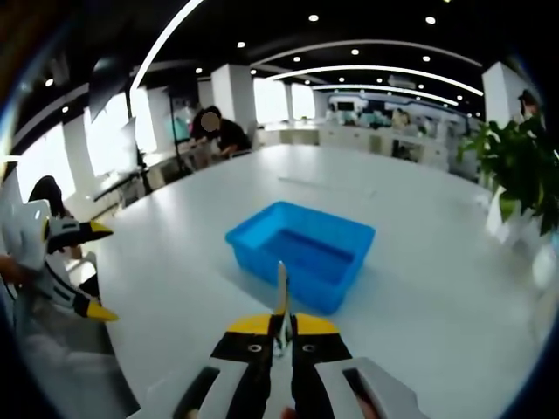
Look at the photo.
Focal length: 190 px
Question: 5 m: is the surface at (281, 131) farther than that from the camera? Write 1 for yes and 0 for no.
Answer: 0

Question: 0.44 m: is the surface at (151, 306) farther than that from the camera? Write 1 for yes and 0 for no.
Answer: 0

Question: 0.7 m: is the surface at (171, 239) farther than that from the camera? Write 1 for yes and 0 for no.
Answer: 0

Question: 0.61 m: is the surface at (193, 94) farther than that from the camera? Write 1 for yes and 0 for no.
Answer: 1

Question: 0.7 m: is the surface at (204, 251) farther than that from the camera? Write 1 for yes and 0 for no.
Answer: 0

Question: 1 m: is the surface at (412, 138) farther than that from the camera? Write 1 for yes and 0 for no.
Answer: 1

